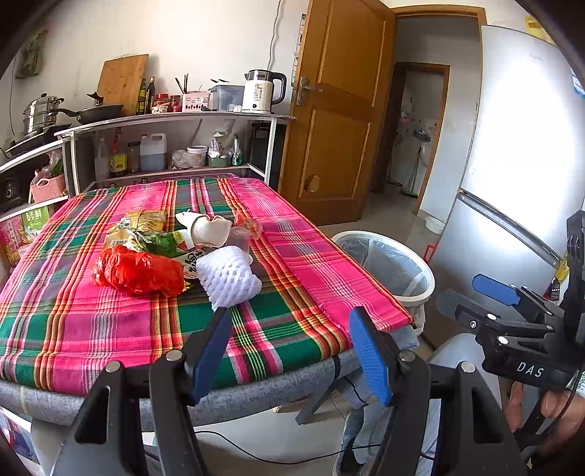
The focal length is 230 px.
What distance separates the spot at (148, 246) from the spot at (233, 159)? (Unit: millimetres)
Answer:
1196 millimetres or so.
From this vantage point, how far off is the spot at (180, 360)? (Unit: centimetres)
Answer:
It's about 6.8 centimetres away.
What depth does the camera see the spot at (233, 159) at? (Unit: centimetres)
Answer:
That's 126.7 centimetres.
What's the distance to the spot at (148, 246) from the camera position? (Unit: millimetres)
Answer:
Roughly 222 millimetres.
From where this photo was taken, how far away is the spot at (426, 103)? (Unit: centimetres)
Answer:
Somewhere near 229.8 centimetres.
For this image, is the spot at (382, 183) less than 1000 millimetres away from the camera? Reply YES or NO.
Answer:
NO.
